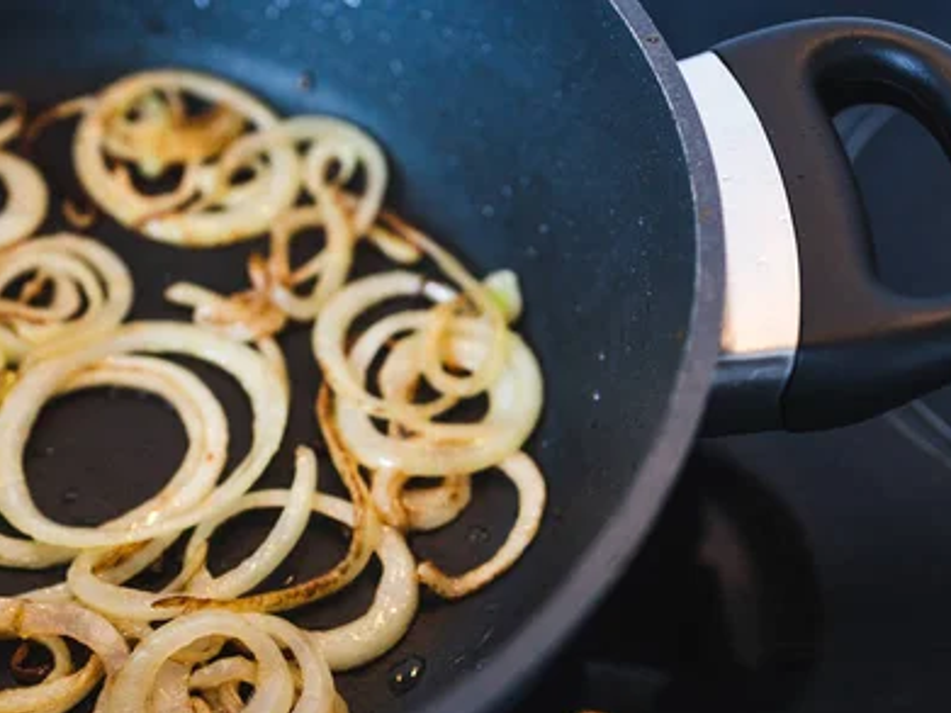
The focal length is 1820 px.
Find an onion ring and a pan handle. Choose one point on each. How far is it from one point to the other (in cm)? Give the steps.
Onion ring: at (18, 626), depth: about 37.6 cm
Pan handle: at (823, 225), depth: about 34.7 cm
Gap across the image: about 17.8 cm
Depth gap = 37.6 - 34.7 = 2.9 cm
Distance = sqrt(gap across the image^2 + depth gap^2) = sqrt(17.8^2 + 2.9^2) = 18.0 cm
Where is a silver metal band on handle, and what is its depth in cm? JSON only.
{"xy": [750, 256], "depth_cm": 34.4}
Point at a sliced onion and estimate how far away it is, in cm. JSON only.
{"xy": [152, 519], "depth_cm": 39.8}
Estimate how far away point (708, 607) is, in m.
0.39
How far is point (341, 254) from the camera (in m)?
0.45
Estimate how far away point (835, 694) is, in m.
0.37
